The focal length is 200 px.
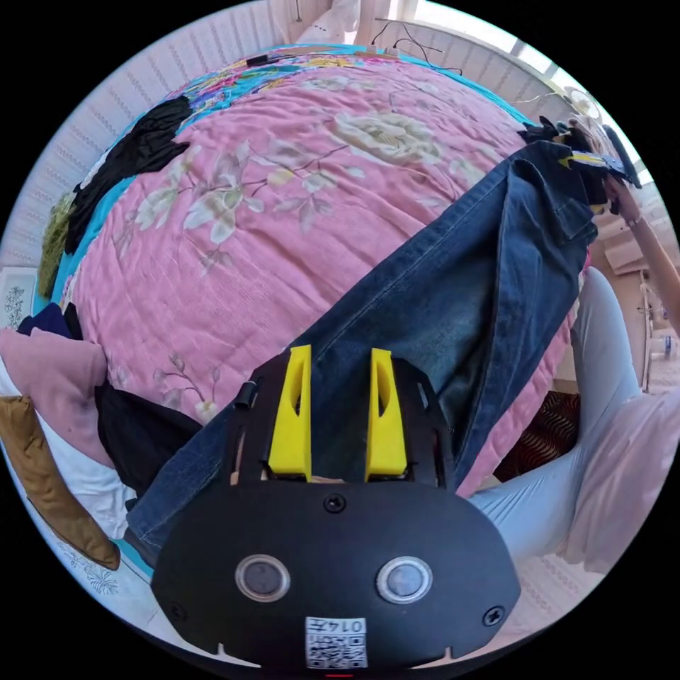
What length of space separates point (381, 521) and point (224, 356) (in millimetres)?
169

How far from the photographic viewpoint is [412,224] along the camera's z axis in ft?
0.57

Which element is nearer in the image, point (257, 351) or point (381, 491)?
point (381, 491)

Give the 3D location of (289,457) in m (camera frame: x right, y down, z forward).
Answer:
(-0.019, 0.039, 0.063)

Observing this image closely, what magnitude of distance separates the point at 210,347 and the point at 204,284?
0.207ft

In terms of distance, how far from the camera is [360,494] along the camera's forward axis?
4.8cm

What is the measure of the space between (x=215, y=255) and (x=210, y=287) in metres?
0.04

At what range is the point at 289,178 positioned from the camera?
17.3 cm

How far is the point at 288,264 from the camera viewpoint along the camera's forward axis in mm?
169

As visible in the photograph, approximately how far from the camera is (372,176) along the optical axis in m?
0.18

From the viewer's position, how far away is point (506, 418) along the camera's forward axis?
167 mm

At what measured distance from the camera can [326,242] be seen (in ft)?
0.56

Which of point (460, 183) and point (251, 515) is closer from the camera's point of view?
point (251, 515)

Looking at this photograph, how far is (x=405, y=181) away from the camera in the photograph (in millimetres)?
177

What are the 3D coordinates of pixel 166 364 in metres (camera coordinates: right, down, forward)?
(-0.177, 0.017, 0.154)

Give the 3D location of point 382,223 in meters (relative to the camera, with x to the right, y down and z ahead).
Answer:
(0.039, -0.123, 0.175)

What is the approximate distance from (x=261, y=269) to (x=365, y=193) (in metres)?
0.14

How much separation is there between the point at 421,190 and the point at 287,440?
0.867 feet

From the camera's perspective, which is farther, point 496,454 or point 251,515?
point 496,454

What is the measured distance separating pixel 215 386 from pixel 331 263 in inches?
5.99

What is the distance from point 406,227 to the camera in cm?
17.5
